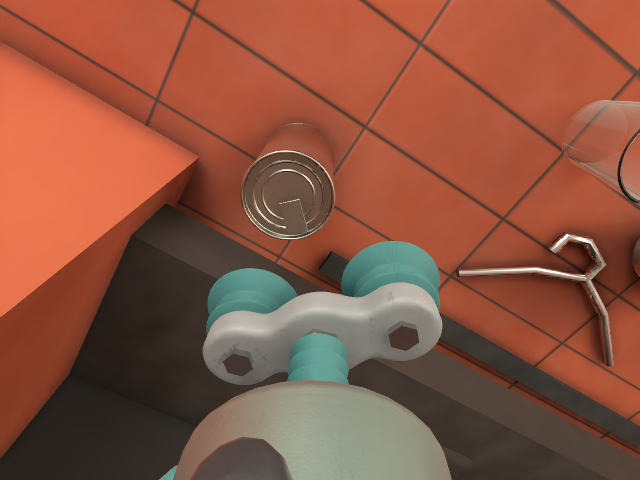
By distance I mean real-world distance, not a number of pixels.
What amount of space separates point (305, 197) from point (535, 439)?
0.983ft

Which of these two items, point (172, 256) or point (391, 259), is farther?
point (172, 256)

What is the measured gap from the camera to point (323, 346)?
0.102 metres

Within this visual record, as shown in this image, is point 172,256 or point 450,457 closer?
point 172,256

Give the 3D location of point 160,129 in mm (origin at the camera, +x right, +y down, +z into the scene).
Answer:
(-139, -96, 334)

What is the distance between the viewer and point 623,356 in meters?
0.434

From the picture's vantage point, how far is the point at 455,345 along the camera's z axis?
1.376 feet

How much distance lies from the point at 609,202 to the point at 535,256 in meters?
0.079

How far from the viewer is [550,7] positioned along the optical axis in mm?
288

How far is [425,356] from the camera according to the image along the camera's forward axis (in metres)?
0.348

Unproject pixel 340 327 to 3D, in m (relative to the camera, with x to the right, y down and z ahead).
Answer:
(0.006, 0.024, 0.107)

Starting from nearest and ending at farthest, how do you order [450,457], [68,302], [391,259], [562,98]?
[391,259]
[68,302]
[562,98]
[450,457]

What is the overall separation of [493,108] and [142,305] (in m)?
0.320

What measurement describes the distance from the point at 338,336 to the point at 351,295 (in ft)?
0.075

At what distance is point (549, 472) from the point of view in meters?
0.355

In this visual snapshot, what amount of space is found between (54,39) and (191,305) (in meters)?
0.239

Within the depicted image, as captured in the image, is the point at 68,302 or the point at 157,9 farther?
the point at 157,9

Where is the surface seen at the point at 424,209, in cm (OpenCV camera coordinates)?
(9.8, -2.9, 36.1)

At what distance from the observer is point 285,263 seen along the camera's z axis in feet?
1.281

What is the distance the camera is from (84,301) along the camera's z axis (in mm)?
235

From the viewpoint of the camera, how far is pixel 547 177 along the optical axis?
1.133 feet

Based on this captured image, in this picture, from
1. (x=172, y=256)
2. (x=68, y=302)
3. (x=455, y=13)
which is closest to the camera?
(x=68, y=302)

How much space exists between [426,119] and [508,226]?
13.3cm
